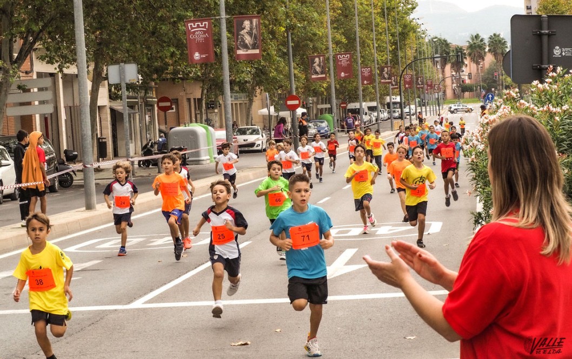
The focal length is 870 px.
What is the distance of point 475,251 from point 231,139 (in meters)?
30.3

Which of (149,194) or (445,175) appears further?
(149,194)

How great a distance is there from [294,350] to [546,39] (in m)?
3.54

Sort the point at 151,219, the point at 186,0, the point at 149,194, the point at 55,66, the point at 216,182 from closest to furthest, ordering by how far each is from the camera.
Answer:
the point at 216,182, the point at 151,219, the point at 149,194, the point at 186,0, the point at 55,66

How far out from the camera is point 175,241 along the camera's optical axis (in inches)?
529

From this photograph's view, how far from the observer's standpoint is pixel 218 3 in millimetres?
34469

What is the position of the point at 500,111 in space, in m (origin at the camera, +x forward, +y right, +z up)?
(9.54, 2.35, 0.74)

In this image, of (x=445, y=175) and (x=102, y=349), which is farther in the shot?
(x=445, y=175)

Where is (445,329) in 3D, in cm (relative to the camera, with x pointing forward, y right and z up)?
(271, 50, -46)

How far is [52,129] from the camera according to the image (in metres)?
42.5

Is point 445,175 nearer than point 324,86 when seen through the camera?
Yes

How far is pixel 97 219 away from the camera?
63.7 ft

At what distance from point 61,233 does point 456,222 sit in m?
7.78

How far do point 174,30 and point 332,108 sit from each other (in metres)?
25.8

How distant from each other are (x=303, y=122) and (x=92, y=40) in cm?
1629

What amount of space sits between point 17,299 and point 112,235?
988 cm

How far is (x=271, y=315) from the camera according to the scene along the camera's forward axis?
9094mm

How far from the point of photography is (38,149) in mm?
17438

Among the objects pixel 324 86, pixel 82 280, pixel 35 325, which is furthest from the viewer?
pixel 324 86

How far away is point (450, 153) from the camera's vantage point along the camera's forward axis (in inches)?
821

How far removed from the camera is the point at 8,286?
11781mm

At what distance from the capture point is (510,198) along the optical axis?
8.97ft

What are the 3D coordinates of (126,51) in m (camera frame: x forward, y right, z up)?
(33.62, -6.15, 4.93)
